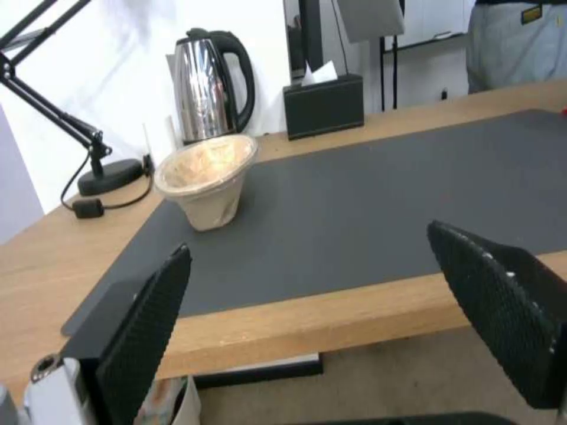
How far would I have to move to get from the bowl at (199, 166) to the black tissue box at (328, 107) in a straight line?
37.2 centimetres.

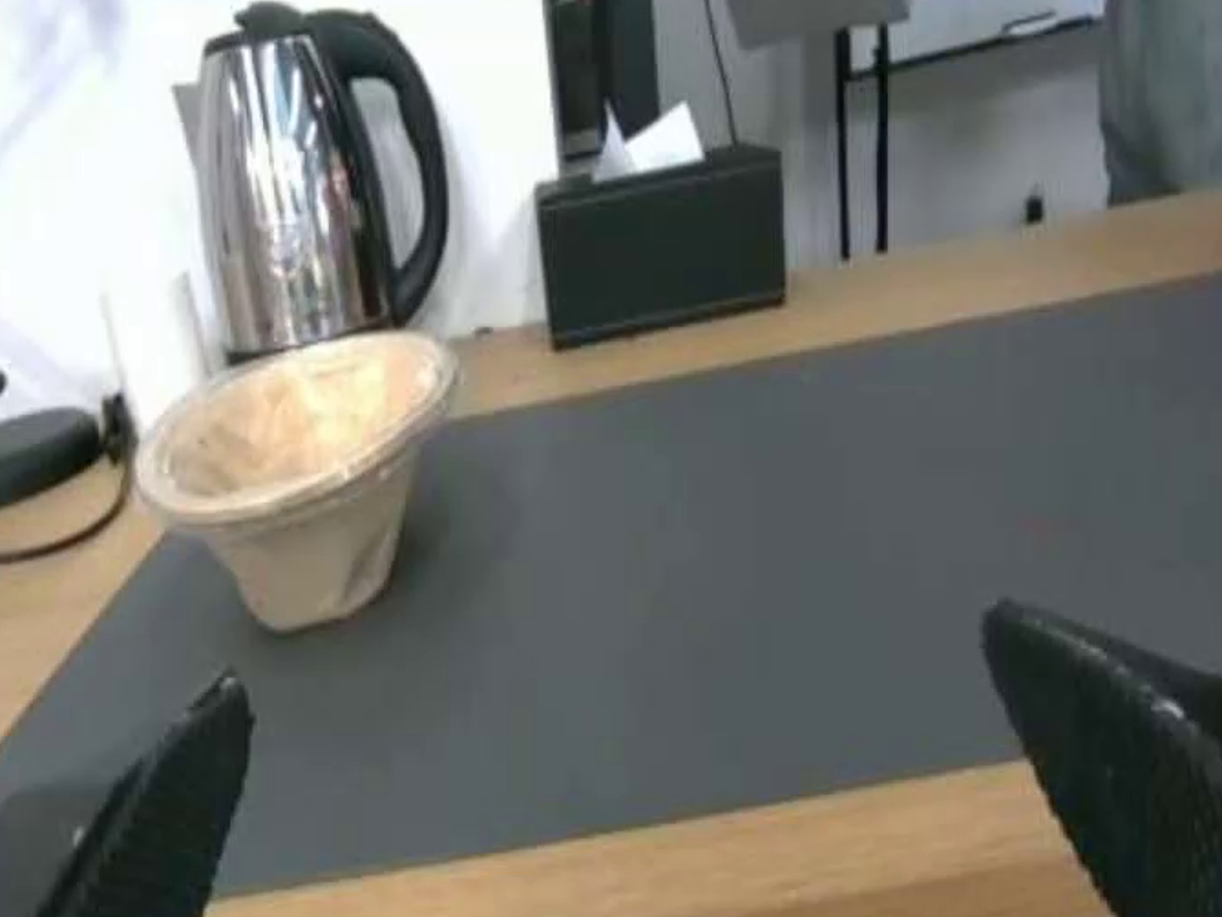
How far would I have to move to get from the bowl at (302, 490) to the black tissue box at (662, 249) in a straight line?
46.5 centimetres.

